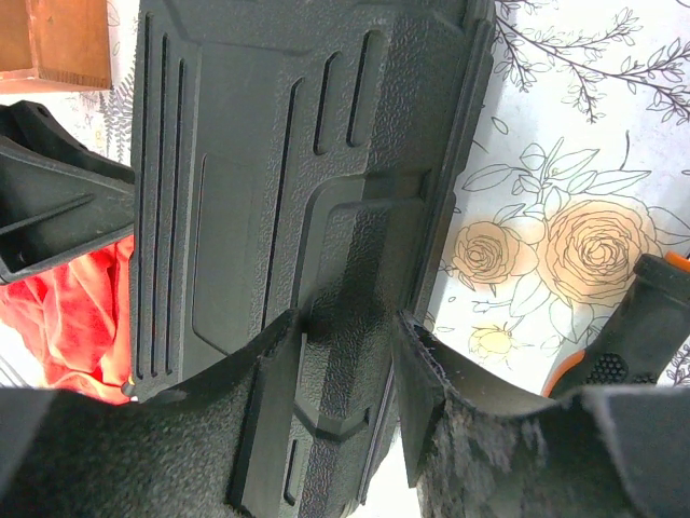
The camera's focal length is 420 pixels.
**Where should a text box go to avoid covering the red cloth located at [68, 312], left or right?**
right

**Which way should the camera turn, right or left, for the red cloth located at [68, 312] to still be visible after whatever is at the centre of the current view has left the frame?**
left

